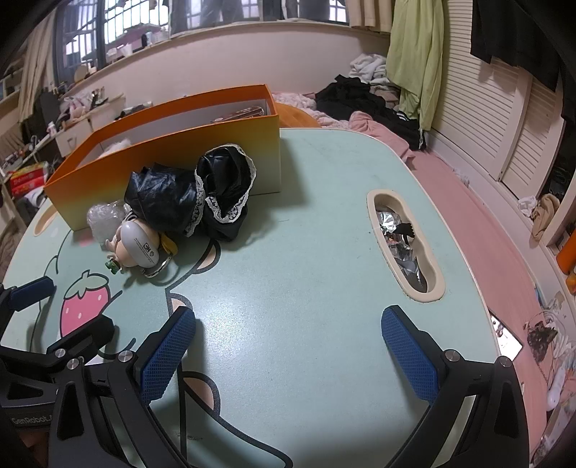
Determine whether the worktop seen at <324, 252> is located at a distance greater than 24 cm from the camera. no
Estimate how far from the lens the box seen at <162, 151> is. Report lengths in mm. 128 mm
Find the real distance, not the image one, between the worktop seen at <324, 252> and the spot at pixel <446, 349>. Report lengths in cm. 10.6 cm
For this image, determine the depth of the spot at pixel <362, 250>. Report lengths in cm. 14.9 cm
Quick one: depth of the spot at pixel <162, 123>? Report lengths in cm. 20.8 cm
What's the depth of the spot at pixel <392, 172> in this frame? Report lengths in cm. 20.7 cm
